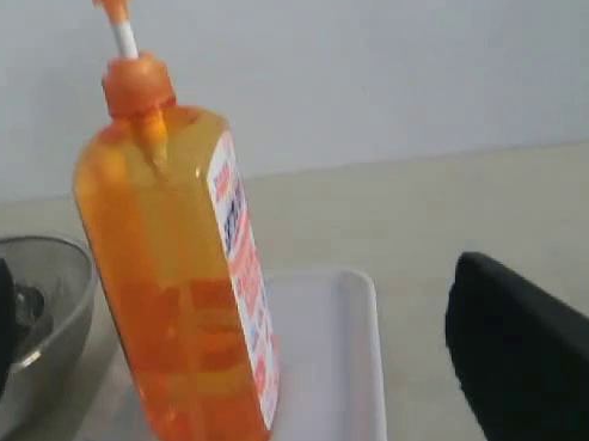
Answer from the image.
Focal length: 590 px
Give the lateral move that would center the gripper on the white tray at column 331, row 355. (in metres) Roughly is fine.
right 0.07 m
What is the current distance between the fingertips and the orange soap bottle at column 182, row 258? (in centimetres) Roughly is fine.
around 20 cm
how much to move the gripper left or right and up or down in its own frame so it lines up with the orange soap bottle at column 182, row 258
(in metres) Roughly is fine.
left 0.02 m; down 0.10 m
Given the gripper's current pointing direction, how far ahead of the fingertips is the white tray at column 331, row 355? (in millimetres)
around 241 mm
